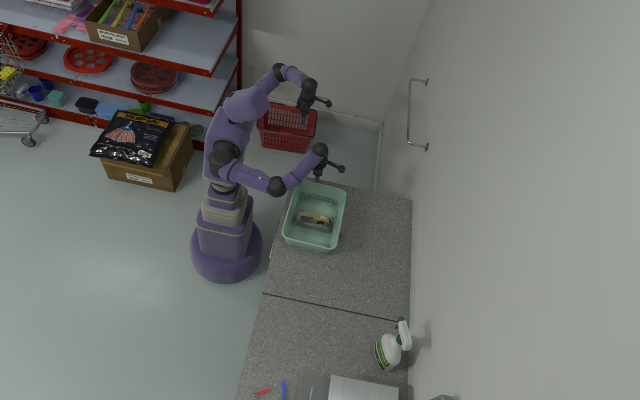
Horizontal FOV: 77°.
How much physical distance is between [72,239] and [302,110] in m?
1.699

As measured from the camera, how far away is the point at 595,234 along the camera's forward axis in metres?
0.698

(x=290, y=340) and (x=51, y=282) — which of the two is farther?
(x=51, y=282)

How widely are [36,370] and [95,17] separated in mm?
1937

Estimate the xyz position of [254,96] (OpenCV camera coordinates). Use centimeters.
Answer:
(-23.3, -36.9, 144.6)

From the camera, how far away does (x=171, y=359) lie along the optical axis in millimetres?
2161

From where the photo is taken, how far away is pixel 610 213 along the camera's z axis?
0.675 meters

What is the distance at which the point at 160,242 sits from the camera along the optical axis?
8.299 feet

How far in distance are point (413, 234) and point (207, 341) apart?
4.239 ft

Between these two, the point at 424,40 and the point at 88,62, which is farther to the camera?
the point at 88,62

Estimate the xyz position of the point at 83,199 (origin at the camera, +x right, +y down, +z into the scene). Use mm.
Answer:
(-1523, -3, 2614)

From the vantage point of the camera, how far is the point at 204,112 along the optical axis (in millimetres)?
2648

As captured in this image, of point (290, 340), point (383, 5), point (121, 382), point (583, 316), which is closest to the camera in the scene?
point (583, 316)

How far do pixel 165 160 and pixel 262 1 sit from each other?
1214 millimetres

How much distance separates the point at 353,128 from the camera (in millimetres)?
3378

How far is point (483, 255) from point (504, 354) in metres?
0.278

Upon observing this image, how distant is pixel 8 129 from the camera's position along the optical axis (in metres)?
2.829

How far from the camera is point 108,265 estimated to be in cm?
239.5

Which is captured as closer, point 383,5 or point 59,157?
point 383,5

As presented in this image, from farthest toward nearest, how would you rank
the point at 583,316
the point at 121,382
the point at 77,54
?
1. the point at 77,54
2. the point at 121,382
3. the point at 583,316

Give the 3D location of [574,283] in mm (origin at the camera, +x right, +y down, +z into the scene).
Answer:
(453, 149, 723)

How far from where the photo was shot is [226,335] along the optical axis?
2.275m

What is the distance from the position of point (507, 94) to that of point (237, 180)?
3.143 feet
